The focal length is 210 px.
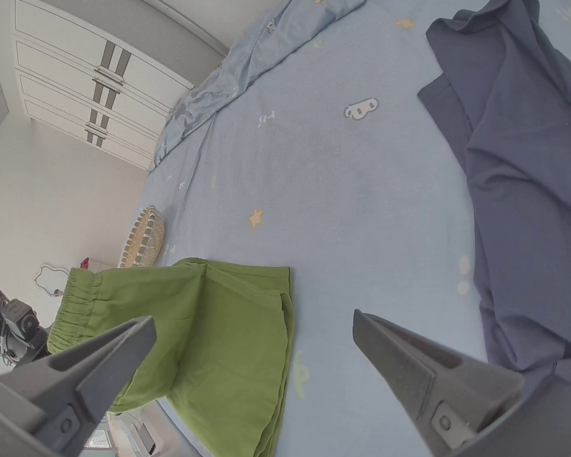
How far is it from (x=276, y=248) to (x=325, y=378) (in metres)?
0.175

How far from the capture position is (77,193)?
182.1 cm

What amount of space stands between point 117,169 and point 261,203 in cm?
267.0

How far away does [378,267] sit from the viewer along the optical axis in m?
0.209

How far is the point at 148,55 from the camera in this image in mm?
877

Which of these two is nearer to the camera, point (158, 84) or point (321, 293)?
point (321, 293)

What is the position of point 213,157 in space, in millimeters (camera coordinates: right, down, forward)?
(-200, -200, 560)

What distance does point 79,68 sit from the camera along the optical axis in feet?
2.684

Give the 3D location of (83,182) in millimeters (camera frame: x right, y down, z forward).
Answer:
(-2388, -533, 1818)

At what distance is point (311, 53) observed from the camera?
16.29 inches

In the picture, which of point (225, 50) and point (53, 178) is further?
point (53, 178)

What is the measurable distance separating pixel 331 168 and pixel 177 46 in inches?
61.51

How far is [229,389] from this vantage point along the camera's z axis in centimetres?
24.4

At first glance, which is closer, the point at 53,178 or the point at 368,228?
the point at 368,228

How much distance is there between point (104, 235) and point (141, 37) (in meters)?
2.461

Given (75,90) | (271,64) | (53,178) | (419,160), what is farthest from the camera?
(53,178)

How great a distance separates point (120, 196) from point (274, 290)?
2.827 m

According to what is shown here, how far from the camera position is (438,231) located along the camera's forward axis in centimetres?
18.2

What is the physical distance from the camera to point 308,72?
15.49 inches

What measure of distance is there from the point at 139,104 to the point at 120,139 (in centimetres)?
66.5

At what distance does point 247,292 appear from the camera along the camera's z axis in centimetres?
29.1

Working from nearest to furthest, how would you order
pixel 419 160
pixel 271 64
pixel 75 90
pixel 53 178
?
pixel 419 160 → pixel 271 64 → pixel 75 90 → pixel 53 178

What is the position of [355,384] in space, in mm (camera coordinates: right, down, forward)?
(72, 150, 181)
